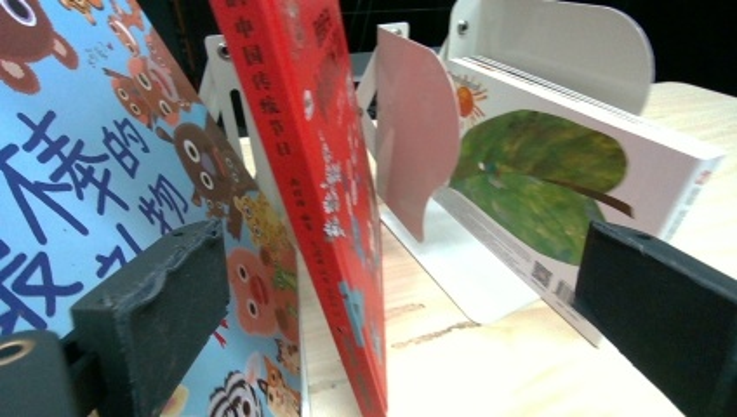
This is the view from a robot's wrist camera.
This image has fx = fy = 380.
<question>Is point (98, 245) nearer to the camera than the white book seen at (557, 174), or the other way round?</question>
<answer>point (98, 245)</answer>
